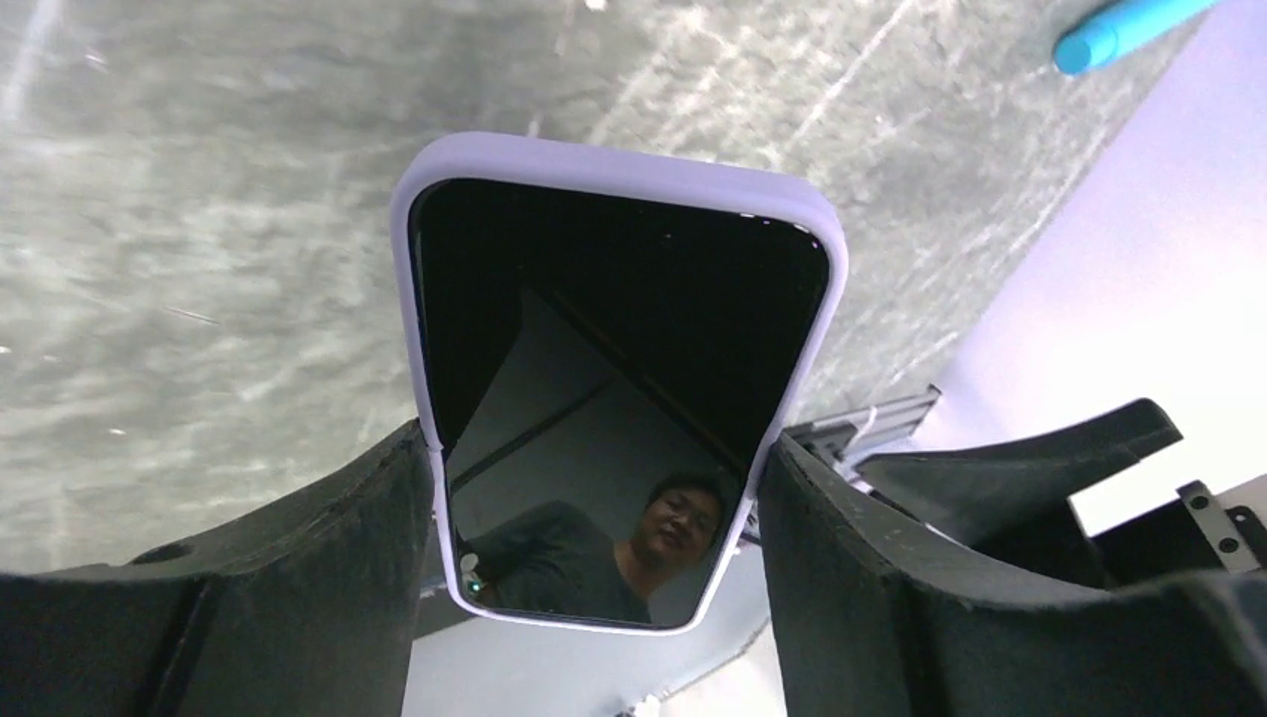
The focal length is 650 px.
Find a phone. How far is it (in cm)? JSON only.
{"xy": [622, 277], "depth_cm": 11.0}
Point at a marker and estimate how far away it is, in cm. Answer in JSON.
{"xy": [1092, 48], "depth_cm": 40.1}
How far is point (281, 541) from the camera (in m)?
0.08
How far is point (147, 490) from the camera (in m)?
0.24
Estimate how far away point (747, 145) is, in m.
0.31
